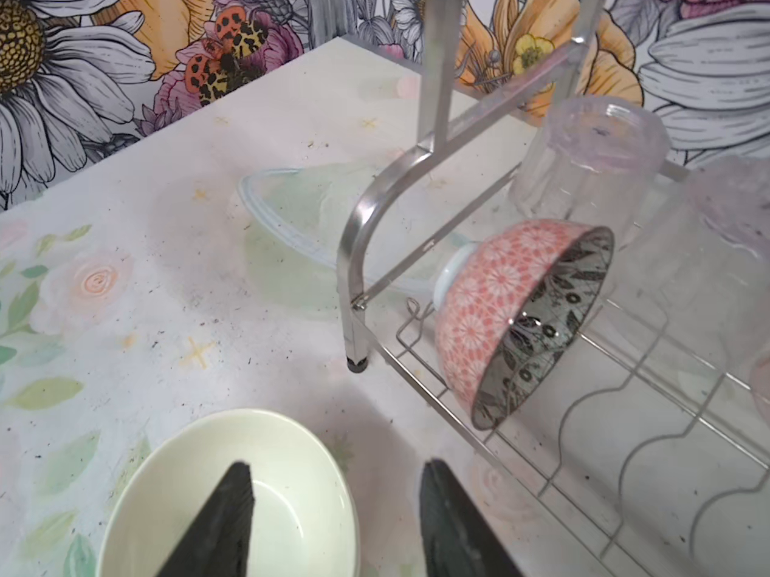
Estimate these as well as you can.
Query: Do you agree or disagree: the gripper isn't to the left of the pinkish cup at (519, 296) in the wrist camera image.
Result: disagree
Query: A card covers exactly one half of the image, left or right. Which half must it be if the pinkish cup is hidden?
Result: right
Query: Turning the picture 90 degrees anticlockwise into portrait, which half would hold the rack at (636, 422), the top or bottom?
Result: top
